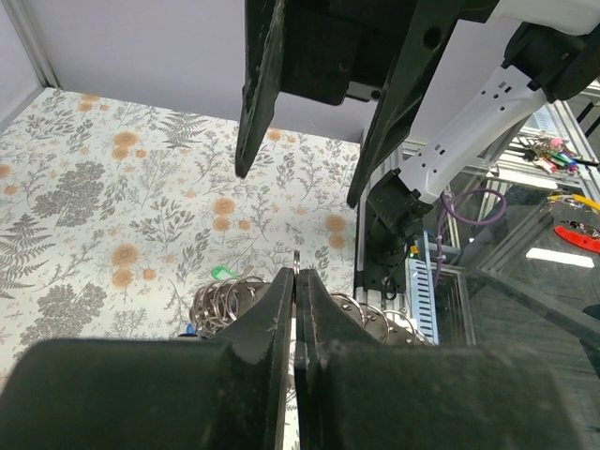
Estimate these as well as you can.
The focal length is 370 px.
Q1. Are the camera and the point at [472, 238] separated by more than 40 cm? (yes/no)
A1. yes

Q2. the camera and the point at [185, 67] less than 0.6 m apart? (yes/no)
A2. no

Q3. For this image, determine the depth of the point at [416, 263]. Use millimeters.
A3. about 634 mm

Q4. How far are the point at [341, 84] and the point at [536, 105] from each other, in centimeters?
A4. about 35.1 cm

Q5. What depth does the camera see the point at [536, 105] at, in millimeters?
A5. about 435 mm

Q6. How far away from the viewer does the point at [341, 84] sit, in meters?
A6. about 0.209 m

